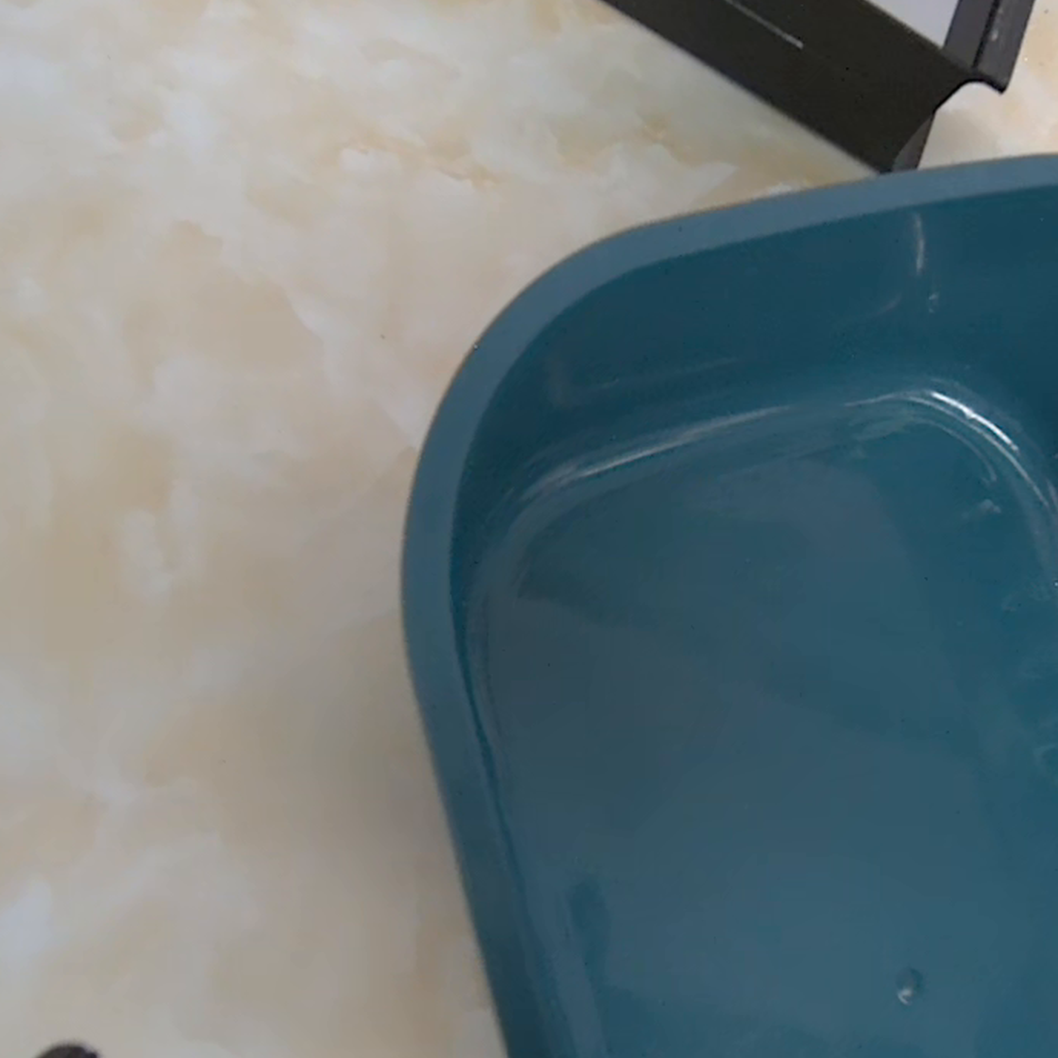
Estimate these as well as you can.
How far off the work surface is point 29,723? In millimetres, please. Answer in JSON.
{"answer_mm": 0}
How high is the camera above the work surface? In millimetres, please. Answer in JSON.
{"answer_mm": 188}
